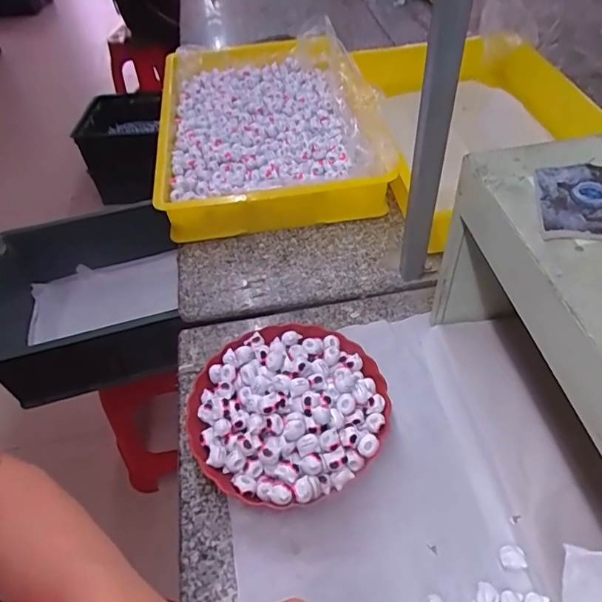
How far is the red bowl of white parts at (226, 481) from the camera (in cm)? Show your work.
Opposite edges: (202, 474), (373, 359)
True size ≈ 25.8 cm
Size in pixels = √((373 - 202)² + (474 - 359)²) = 206 px
Focal length ≈ 480 px
Distance from the camera = focal length · true size / size in pixels = 480 · 25.8 / 206 = 60.1 cm
